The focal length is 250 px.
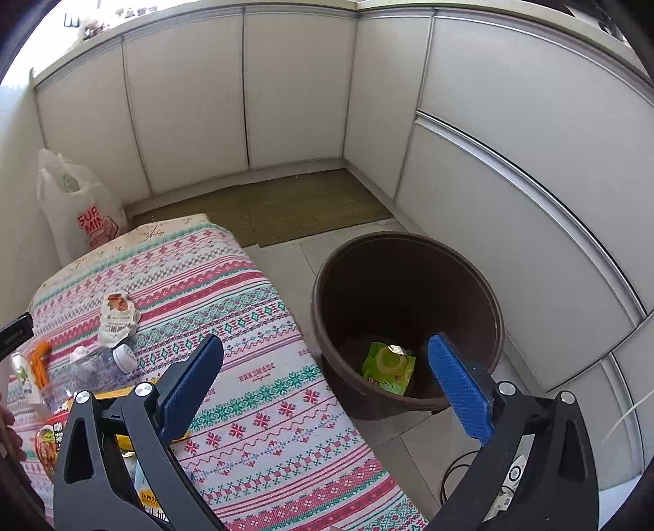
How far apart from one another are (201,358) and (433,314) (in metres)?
0.417

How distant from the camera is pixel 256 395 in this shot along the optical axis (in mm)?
224

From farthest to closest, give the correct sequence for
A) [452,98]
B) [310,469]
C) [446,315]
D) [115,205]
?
[115,205] → [452,98] → [446,315] → [310,469]

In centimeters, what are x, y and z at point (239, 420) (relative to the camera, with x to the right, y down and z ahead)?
(-8.7, 15.2, 20.5)

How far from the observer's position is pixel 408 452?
0.383m

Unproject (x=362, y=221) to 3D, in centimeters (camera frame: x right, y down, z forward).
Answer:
(12.1, -15.2, 84.6)

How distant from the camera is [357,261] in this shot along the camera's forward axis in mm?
365

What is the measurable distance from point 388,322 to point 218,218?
2.148 feet

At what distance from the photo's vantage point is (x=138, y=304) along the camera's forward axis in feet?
0.923

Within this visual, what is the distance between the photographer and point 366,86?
2.301 ft

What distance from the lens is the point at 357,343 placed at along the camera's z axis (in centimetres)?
51.8

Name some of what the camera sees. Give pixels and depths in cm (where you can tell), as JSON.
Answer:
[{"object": "green packet", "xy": [388, 368], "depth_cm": 45.4}, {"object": "white plastic bag", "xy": [80, 204]}, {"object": "brown bin", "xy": [409, 323], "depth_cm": 47.3}, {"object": "floor mat", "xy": [286, 204], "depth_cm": 88.2}]

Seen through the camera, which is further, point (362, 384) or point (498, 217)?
point (498, 217)

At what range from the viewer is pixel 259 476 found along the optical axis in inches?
6.64

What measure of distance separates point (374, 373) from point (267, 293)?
272mm

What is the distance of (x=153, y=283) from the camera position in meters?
0.308

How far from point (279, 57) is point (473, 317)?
2.950 feet

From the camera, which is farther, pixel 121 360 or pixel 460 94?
pixel 460 94
